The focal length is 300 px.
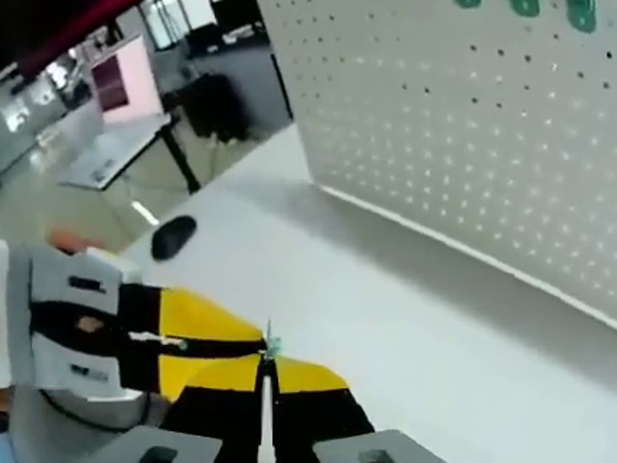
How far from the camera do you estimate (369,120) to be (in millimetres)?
350

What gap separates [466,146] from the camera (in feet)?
0.918

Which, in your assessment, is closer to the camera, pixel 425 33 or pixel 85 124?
pixel 425 33

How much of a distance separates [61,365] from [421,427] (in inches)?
11.80

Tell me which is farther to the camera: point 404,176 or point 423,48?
point 404,176

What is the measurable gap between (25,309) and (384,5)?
36.2 centimetres

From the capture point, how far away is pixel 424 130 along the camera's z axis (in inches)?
12.02

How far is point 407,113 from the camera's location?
1.001 ft

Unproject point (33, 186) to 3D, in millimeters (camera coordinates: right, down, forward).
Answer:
(-3782, -577, 2934)

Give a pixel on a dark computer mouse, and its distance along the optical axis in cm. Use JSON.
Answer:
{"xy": [175, 237], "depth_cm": 48.6}

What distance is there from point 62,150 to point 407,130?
4.530 metres

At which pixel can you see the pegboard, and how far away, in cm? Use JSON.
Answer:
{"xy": [492, 131], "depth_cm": 24.6}

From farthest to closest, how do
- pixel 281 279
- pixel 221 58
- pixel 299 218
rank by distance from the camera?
pixel 221 58
pixel 299 218
pixel 281 279

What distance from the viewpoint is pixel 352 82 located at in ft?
1.073

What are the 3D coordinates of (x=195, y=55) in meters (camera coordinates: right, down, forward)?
(-1.012, -1.644, 2.359)

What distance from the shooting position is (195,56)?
2.364m

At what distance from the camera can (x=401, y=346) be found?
1.014 feet

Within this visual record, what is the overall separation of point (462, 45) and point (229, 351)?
28.8 cm

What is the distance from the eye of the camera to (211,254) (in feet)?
1.537

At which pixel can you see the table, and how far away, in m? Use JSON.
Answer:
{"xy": [434, 332], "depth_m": 0.310}
